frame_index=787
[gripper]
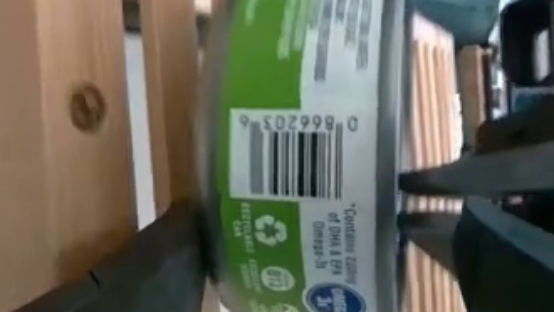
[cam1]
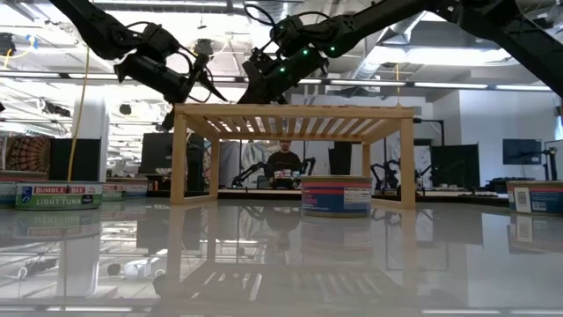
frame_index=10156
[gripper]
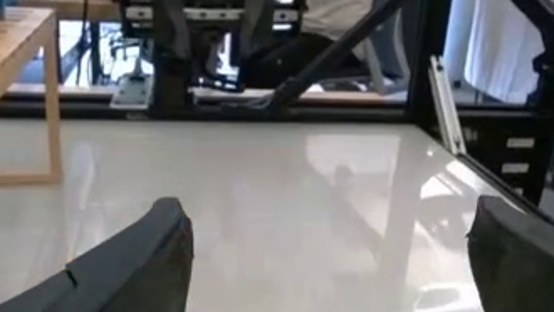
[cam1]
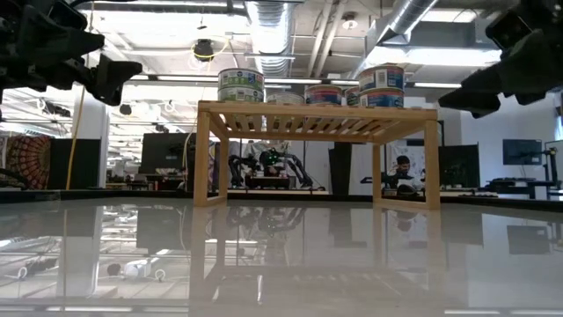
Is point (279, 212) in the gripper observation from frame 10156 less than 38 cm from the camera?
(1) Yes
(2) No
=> (2)
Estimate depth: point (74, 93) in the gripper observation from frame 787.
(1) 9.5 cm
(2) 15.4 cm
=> (1)
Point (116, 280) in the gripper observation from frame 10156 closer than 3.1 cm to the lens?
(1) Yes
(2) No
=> (2)
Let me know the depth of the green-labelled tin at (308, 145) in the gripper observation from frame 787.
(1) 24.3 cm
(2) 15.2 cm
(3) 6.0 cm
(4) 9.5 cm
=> (4)
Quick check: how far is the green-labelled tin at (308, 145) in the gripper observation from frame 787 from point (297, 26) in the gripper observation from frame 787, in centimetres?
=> 2.2 cm
